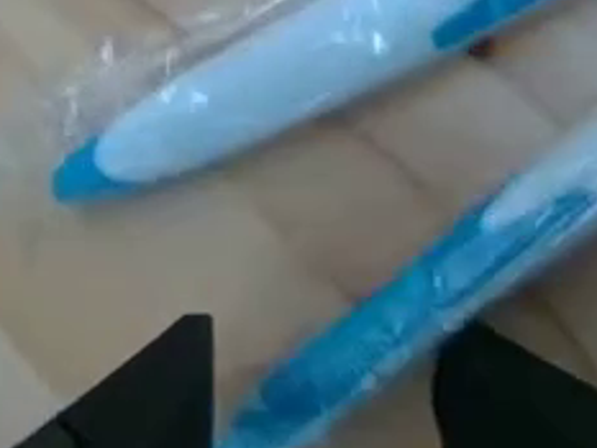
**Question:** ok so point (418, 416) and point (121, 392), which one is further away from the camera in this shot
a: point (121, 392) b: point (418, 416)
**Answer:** b

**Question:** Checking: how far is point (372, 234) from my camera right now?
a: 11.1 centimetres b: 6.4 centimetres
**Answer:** a

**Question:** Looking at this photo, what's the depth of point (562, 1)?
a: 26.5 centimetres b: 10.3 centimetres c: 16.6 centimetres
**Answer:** b

